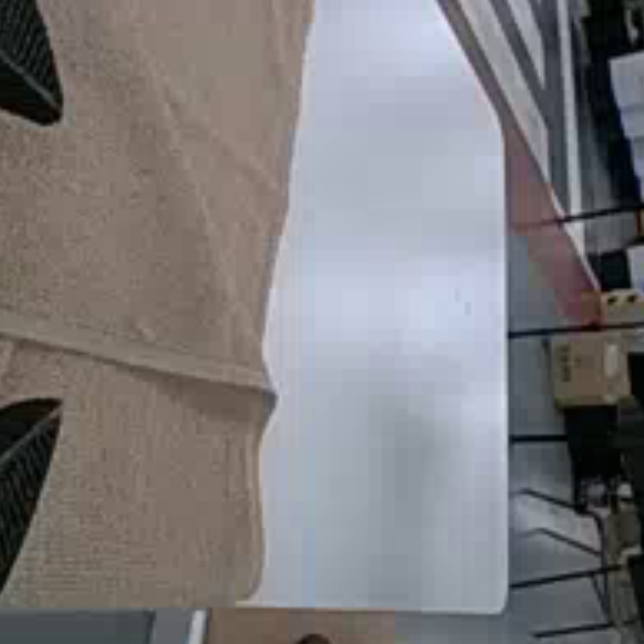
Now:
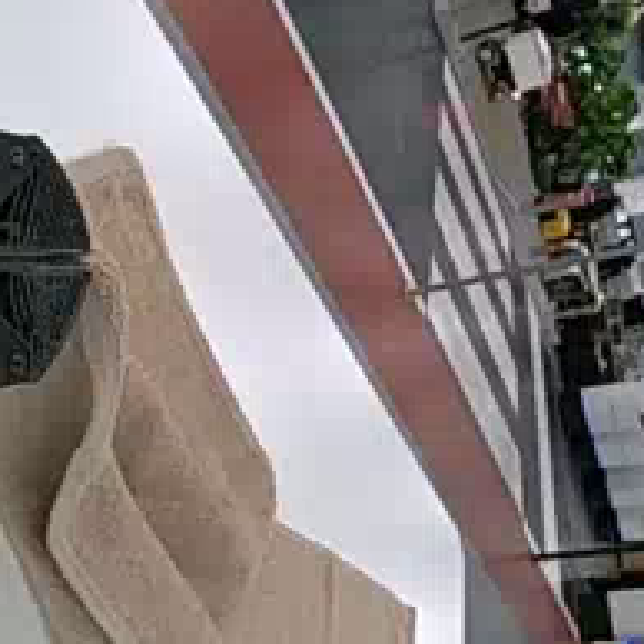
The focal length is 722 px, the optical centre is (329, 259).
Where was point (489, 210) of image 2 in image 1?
out of view
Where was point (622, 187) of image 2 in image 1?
out of view
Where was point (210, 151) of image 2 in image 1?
out of view
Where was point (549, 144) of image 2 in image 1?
out of view
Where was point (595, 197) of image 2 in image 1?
out of view
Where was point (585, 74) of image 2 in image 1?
out of view
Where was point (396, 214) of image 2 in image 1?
out of view
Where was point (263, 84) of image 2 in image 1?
out of view
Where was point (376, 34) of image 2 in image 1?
out of view
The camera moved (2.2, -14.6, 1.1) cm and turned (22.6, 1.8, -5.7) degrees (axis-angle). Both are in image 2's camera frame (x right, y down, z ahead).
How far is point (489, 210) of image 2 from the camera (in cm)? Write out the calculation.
Same point in image 1: out of view, so can't triangulate
Estimated depth ~ 675.0 cm
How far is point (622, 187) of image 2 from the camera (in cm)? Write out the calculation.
Same point in image 1: out of view, so can't triangulate
Estimated depth ~ 926.6 cm
